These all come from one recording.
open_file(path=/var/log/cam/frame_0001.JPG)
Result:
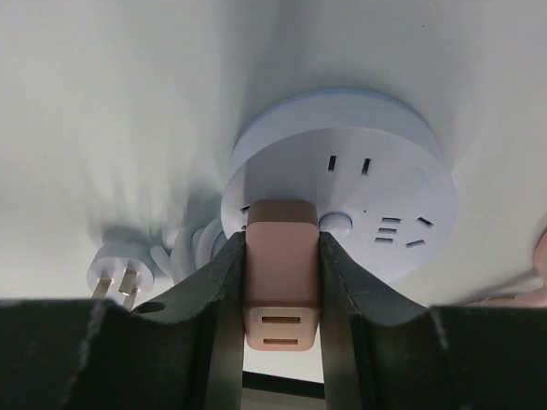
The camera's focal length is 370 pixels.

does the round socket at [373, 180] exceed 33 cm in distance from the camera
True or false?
false
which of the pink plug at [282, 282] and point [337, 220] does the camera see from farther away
point [337, 220]
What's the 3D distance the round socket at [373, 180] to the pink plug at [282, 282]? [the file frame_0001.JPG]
roughly 5.6 cm
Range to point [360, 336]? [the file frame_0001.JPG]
roughly 6.4 cm
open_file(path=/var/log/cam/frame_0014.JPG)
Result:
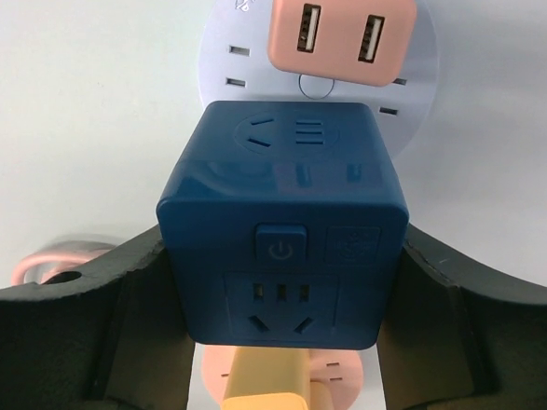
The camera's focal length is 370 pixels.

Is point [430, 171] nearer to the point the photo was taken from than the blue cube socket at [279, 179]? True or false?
false
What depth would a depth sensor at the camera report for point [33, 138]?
roughly 20.6 cm
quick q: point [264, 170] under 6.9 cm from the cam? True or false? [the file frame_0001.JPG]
false
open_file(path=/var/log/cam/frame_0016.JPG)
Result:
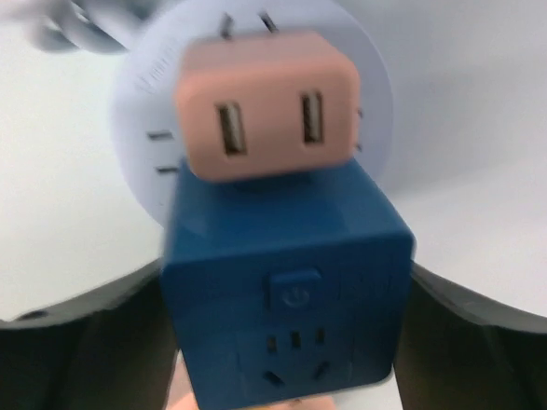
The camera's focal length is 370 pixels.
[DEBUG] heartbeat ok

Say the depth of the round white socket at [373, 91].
roughly 14.8 cm
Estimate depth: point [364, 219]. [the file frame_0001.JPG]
roughly 15.8 cm
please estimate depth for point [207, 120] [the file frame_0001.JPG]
roughly 16.3 cm
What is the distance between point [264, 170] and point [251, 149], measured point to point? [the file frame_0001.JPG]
roughly 1.0 cm
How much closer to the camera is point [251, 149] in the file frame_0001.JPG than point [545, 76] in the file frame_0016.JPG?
4.4 cm
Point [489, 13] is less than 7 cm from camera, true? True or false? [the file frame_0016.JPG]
false
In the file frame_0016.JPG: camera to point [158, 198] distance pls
roughly 16.4 cm
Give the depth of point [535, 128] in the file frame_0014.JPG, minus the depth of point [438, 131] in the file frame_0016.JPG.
-3.1 cm
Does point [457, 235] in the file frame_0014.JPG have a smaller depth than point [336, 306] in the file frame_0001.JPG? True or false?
false
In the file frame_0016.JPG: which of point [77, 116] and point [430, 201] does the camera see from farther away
point [430, 201]
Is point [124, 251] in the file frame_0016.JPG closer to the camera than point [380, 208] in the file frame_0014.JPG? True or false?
false
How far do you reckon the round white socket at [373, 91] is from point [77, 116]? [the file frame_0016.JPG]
roughly 13.8 cm
